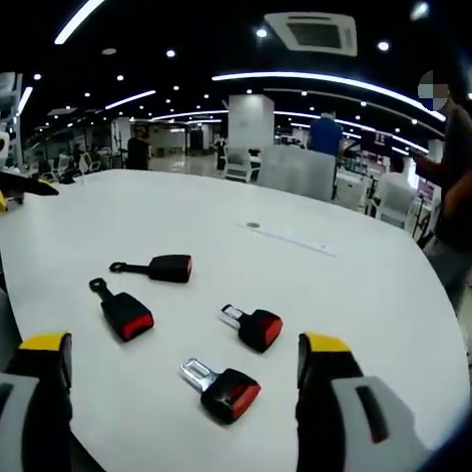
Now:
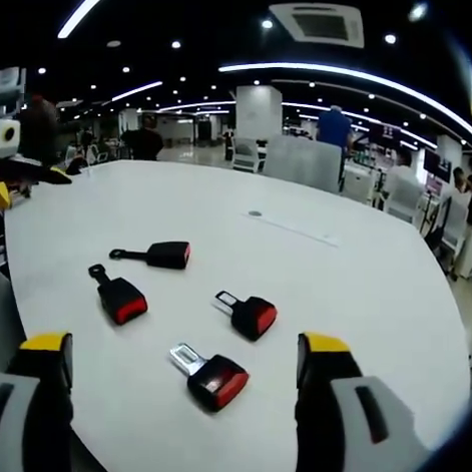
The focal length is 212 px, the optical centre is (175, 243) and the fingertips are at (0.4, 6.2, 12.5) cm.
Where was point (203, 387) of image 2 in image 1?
[218, 402]
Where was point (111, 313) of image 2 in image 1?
[117, 328]
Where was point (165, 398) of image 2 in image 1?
[177, 412]
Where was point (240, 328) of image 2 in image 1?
[247, 340]
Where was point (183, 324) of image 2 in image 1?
[190, 338]
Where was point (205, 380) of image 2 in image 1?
[220, 394]
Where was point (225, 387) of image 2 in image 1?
[239, 400]
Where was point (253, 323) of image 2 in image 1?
[260, 335]
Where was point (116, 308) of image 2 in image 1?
[122, 324]
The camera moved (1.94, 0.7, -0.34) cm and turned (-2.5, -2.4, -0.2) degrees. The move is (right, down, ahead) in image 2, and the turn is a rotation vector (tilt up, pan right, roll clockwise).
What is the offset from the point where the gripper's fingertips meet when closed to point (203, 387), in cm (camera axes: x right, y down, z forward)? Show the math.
Same point in image 1: (218, 402)
Lens distortion: too large to triangulate
Depth by eye: about 16.2 cm
Right of the camera: about 2.6 cm
Down from the camera: about 13.4 cm
From the fingertips = (right, down, depth) - fingertips = (2.6, 13.4, 16.2) - (0.4, 6.2, 12.5) = (2.2, 7.2, 3.7) cm
Between the fingers? no
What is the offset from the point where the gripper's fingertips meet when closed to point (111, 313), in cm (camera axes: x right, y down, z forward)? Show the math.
Same point in image 1: (117, 328)
Lens distortion: small
With the camera's turn undone = (117, 328) rotated by (2.5, 2.4, 0.2) degrees = (127, 316)
Shift in x = 127 - 111 = 16 px
Pixels from centre = 127 - 175 = -48 px
Depth = (focal length * move right - pixels from centre * move ahead) / shift = (212 * 1.94 - (-48) * (-0.34)) / 16 = (411.28 - 16.32) / 16 = 394.96 / 16 = 24.7 cm
Right of the camera: about -8.0 cm
Down from the camera: about 8.7 cm
From the fingertips = (right, down, depth) - fingertips = (-8.0, 8.7, 24.7) - (0.4, 6.2, 12.5) = (-8.4, 2.5, 12.2) cm
Between the fingers? no
